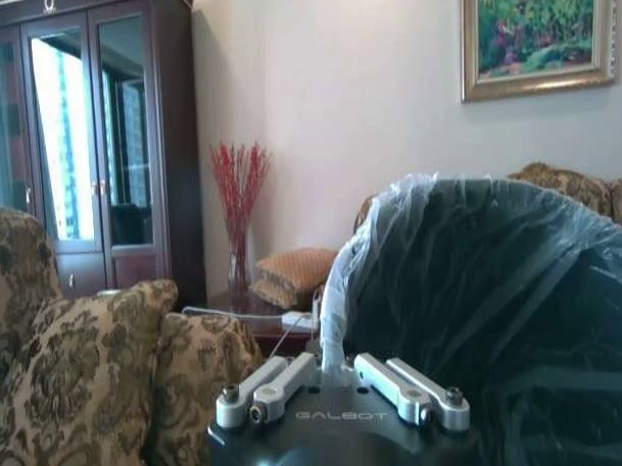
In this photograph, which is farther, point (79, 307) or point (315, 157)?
point (315, 157)

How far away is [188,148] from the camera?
2.242 m

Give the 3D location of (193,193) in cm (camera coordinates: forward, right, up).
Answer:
(227.6, -80.5, 20.5)

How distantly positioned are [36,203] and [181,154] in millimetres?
1014

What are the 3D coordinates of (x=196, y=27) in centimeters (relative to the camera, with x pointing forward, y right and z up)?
(234.5, -80.6, 108.9)

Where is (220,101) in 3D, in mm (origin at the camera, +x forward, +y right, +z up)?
(2333, -637, 692)

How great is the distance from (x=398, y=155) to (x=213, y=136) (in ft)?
4.188

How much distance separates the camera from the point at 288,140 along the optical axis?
88.49 inches

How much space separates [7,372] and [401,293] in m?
1.089

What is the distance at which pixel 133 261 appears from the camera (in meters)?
2.044

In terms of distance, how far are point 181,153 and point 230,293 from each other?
75.5 centimetres

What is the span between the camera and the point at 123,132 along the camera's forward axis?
6.789ft

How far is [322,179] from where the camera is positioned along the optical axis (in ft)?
7.250

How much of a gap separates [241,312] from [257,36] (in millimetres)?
1418

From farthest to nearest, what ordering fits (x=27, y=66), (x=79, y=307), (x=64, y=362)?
(x=27, y=66), (x=79, y=307), (x=64, y=362)

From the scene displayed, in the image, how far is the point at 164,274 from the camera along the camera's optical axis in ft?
6.492

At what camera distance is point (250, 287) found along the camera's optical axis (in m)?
1.960

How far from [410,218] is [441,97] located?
6.811 ft

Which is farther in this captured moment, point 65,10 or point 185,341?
point 65,10

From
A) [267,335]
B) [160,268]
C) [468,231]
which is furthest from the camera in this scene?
[160,268]

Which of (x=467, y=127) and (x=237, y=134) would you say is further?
(x=237, y=134)

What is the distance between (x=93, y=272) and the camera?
2.107 metres

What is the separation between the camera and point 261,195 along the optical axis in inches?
90.57
